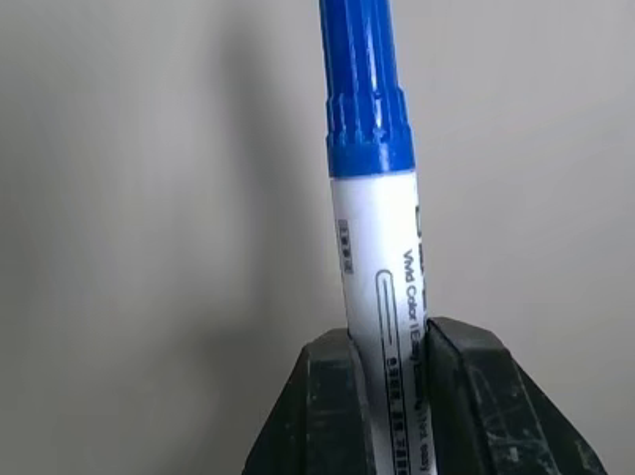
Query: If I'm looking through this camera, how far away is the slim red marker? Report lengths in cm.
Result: No slim red marker in view, so I can't say.
Query: At which pixel can you see a marker, and how far away, in cm?
Result: x=370, y=207, 9.1 cm
